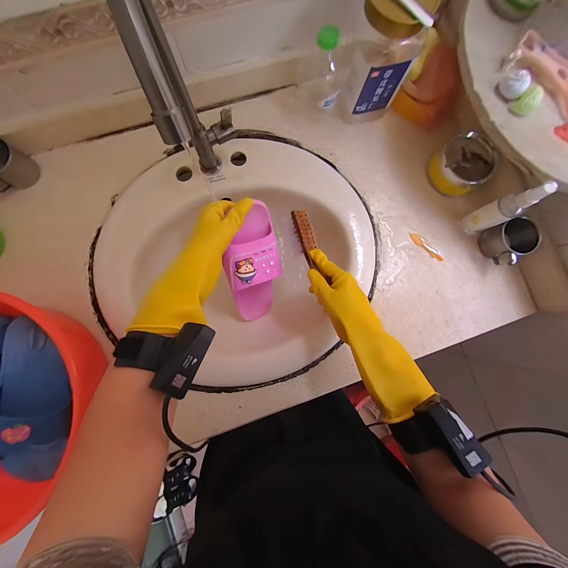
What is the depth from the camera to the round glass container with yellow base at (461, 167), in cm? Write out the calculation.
Edge pixels: (432, 186), (490, 143)
Physical size across the view ≈ 13.6 cm
Apparent size = sqrt((490 - 432)^2 + (186 - 143)^2) = 72 px
Focal length ≈ 240 px
Depth = focal length * physical size / apparent size = 240 * 13.6 / 72 = 45.3 cm
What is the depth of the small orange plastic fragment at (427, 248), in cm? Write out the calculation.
Edge pixels: (409, 233), (443, 260)
Physical size across the view ≈ 8.4 cm
Apparent size = sqrt((443 - 409)^2 + (260 - 233)^2) = 43 px
Depth = focal length * physical size / apparent size = 240 * 8.4 / 43 = 46.9 cm
